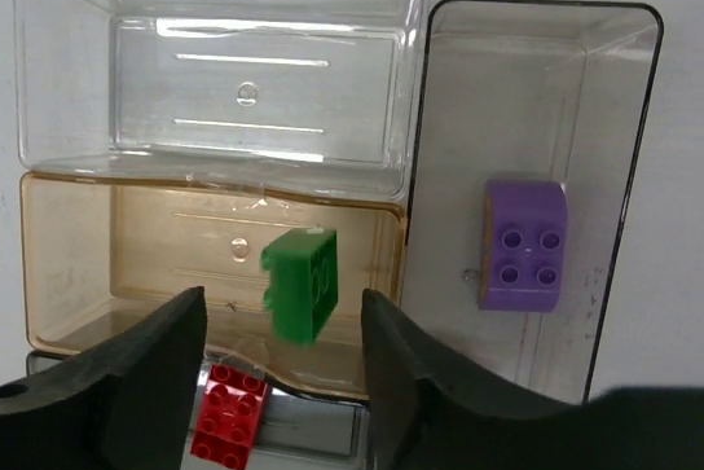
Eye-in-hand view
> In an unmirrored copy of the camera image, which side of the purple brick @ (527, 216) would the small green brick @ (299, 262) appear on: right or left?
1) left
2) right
1
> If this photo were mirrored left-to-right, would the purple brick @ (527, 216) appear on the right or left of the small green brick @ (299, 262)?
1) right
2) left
2
